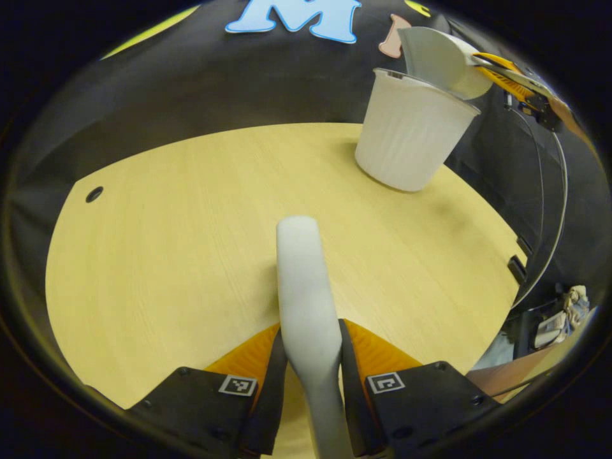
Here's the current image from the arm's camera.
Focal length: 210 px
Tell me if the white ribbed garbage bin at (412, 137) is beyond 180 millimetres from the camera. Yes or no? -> yes
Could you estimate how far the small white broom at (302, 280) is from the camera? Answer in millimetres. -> 135 millimetres
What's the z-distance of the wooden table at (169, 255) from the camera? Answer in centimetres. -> 23.0 centimetres
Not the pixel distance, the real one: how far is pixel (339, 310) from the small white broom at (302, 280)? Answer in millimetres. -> 115 millimetres
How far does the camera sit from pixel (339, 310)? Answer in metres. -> 0.219 metres
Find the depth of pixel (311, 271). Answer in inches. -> 5.5 inches
